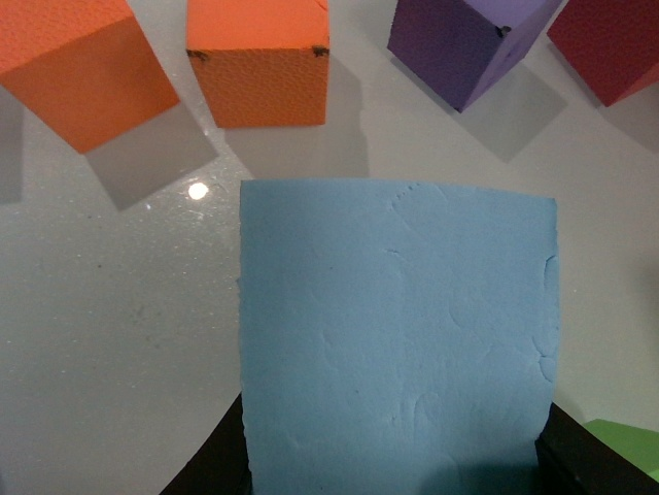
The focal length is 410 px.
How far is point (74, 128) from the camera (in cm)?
20.0
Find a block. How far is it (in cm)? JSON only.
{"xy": [257, 52], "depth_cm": 16.9}
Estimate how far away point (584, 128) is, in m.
0.240
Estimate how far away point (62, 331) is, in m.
0.198
